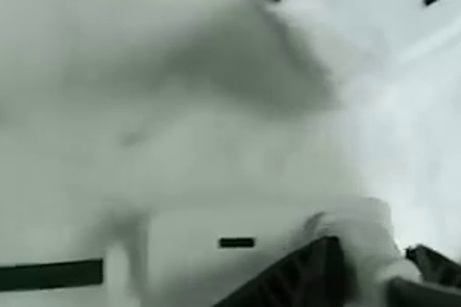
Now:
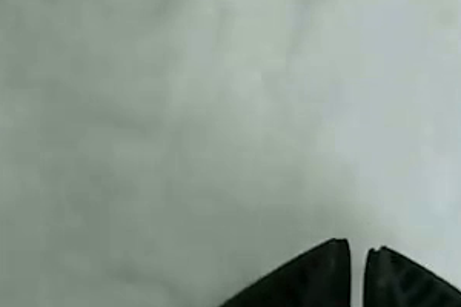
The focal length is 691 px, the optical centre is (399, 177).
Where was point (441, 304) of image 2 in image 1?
on the gripper
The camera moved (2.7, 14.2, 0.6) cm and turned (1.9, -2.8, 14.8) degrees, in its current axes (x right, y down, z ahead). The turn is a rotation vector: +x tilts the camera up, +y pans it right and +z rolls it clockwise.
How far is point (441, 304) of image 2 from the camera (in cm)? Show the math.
Same point in image 1: it moves with the camera, so can't triangulate
Depth ≈ 11.8 cm
